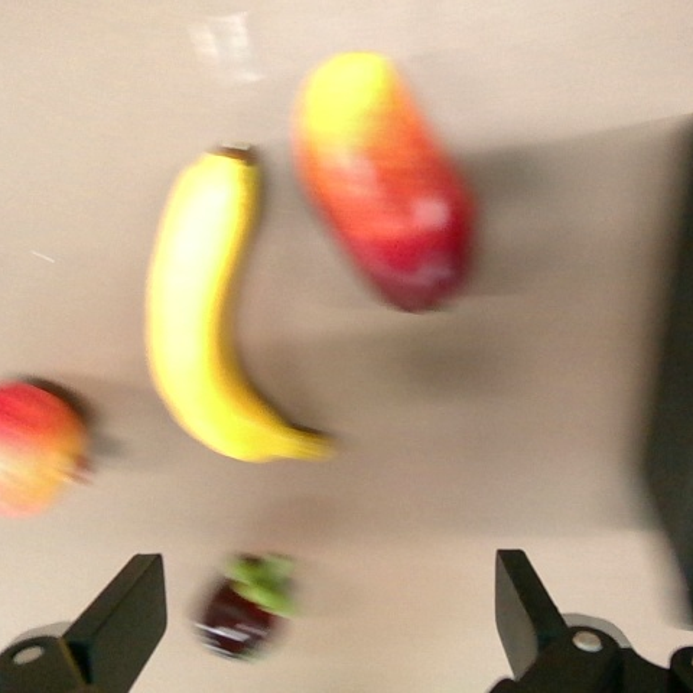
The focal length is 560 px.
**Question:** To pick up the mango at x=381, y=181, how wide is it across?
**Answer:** Approximately 6.2 cm.

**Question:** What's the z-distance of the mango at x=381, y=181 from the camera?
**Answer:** Approximately 23.8 cm.

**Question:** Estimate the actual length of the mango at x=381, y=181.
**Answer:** Approximately 11.8 cm.

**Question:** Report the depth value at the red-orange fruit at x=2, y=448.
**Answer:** Approximately 31.3 cm.

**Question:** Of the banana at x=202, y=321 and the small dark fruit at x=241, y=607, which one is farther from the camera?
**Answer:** The small dark fruit.

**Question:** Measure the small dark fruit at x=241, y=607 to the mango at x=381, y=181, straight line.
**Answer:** Approximately 30.0 cm.

